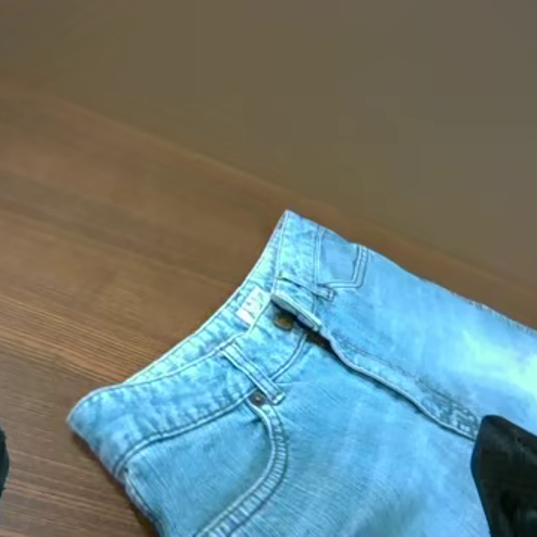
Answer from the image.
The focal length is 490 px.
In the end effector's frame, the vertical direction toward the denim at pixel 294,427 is down.
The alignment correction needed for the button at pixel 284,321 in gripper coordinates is 33 mm to the right and 138 mm down.
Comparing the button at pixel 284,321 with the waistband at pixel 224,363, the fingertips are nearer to the waistband.
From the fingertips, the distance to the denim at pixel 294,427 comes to 226 mm.
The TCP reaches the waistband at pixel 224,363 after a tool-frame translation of 13 mm to the left, 130 mm down and 197 mm forward.
